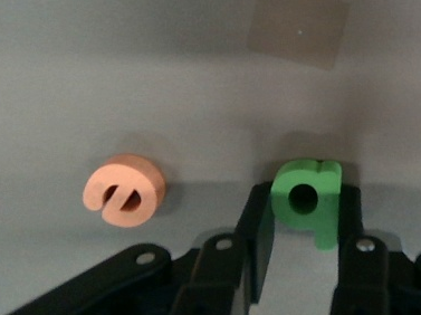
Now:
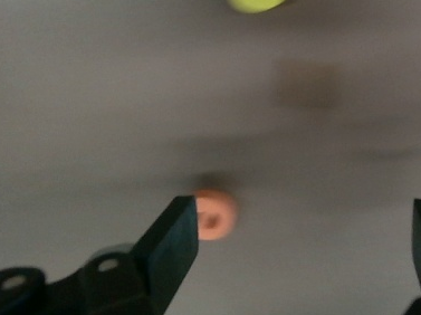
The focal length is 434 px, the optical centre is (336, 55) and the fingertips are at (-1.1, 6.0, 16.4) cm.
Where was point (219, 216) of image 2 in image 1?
[136, 194]
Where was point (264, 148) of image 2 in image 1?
[220, 107]
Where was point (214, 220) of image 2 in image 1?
[129, 200]
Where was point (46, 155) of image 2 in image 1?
out of view
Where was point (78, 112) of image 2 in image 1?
out of view
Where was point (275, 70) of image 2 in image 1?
out of view
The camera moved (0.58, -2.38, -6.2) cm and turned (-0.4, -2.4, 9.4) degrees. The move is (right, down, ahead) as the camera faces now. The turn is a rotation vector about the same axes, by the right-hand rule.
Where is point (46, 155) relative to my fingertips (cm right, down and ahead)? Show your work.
Match in image 1: out of view, so can't triangulate
Depth ≈ 21.4 cm
Right of the camera ≈ -14.5 cm
Down from the camera ≈ 5.0 cm
Offset = (right, down, depth) - fingertips = (-14.5, 5.0, 21.4) - (-1.1, 6.0, 16.4) = (-13.4, -1.0, 5.0) cm
Between the fingers? no
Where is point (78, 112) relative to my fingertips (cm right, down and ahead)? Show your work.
Match in image 1: out of view, so can't triangulate
Depth ≈ 20.7 cm
Right of the camera ≈ -12.5 cm
Down from the camera ≈ 2.7 cm
Offset = (right, down, depth) - fingertips = (-12.5, 2.7, 20.7) - (-1.1, 6.0, 16.4) = (-11.4, -3.3, 4.3) cm
Between the fingers? no
